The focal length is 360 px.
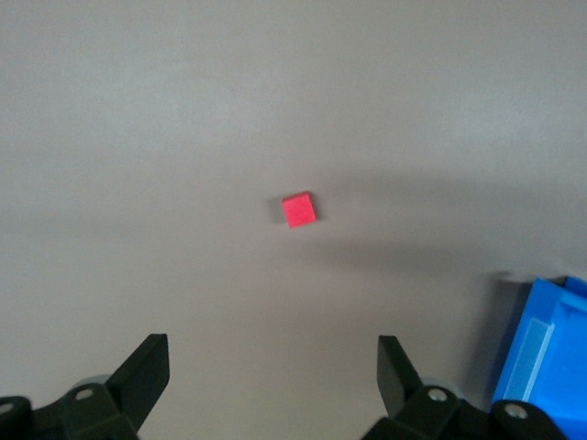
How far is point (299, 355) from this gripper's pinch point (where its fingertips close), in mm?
368

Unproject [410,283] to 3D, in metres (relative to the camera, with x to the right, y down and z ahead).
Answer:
(0.155, 0.081, 0.482)

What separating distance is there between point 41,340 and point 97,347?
0.08 meters

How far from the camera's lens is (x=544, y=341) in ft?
1.42

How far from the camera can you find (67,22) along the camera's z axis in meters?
0.42

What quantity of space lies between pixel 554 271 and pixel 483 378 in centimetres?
18.1

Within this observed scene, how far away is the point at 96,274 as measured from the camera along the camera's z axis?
1.604ft

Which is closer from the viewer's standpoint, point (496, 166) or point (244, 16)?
point (244, 16)

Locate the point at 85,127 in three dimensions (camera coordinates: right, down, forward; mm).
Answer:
(-266, -122, 446)

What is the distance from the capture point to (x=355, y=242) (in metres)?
0.47

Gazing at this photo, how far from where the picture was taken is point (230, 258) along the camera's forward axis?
1.573 feet

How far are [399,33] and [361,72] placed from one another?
0.06m

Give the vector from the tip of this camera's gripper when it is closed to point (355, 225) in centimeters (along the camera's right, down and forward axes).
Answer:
(8.8, -6.0, 30.2)

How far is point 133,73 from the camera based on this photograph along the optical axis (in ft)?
1.41

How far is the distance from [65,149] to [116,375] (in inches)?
17.15

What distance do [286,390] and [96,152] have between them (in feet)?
1.38

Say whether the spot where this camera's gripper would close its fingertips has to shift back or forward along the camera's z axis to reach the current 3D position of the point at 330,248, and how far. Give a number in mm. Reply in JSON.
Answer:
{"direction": "forward", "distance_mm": 309}

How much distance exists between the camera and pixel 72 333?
51.0 cm

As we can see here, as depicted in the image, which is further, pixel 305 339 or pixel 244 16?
pixel 305 339

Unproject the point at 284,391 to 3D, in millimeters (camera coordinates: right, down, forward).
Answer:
(-17, 249, 524)

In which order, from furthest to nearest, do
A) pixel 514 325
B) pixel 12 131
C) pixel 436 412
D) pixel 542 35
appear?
1. pixel 514 325
2. pixel 12 131
3. pixel 542 35
4. pixel 436 412

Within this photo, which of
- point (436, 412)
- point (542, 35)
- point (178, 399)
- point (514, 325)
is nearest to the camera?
point (436, 412)

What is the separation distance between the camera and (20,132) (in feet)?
1.47

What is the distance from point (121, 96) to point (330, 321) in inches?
15.73

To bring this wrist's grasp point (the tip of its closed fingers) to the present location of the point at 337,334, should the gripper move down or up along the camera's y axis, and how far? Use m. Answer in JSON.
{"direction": "down", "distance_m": 0.093}

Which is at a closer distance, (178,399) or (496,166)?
(496,166)

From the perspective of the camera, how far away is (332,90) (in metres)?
0.43
